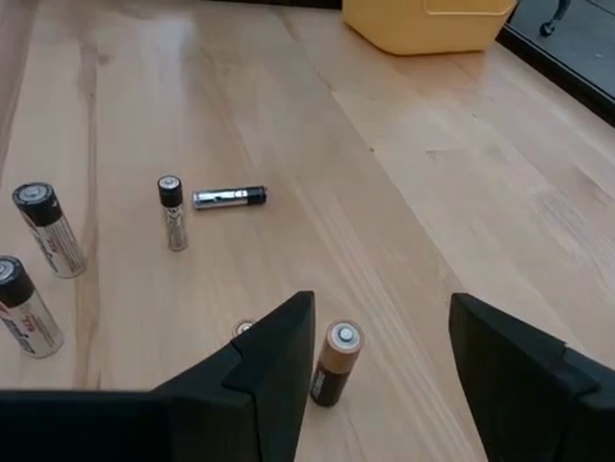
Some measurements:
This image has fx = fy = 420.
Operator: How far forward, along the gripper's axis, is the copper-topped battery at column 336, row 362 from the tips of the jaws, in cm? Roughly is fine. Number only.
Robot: 3
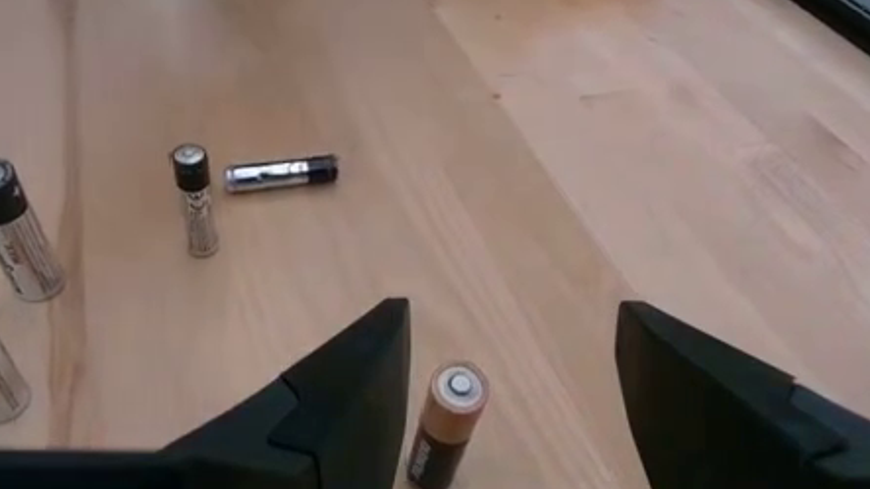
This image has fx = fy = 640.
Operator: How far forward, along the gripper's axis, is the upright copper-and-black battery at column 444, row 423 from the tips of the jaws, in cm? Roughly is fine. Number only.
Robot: 3
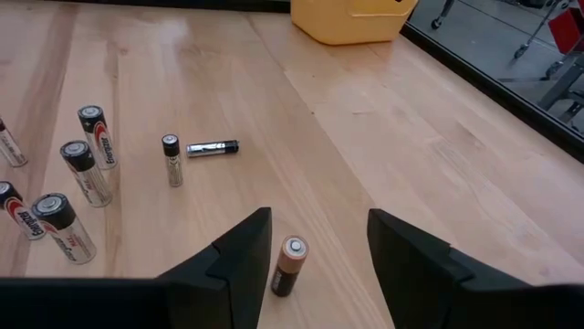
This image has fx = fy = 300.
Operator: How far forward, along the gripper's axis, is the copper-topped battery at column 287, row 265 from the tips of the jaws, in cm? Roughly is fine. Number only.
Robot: 3
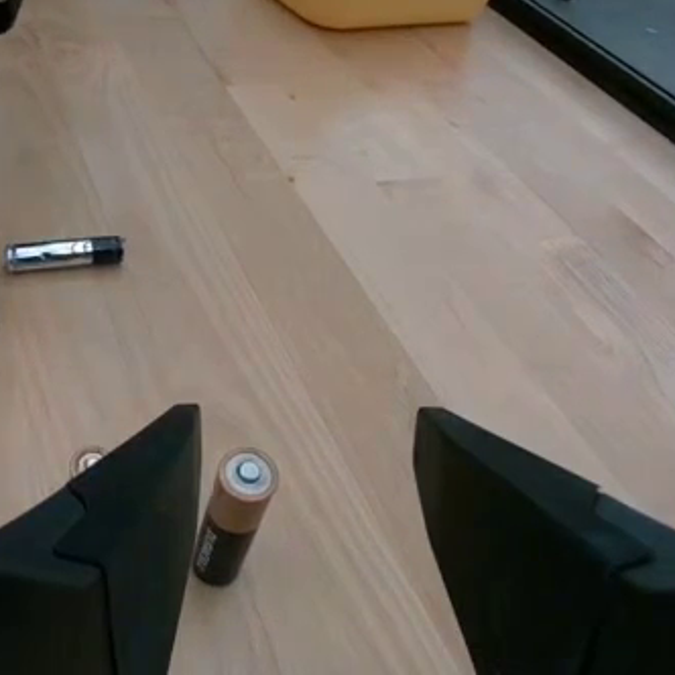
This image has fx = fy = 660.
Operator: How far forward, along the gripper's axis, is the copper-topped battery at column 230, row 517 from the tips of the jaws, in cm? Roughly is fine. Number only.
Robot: 3
